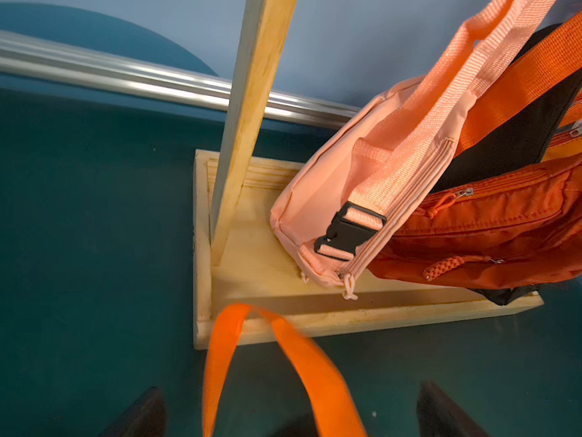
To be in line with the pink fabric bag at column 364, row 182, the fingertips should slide 6 centimetres right.
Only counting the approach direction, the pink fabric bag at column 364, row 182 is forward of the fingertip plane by 16 centimetres.
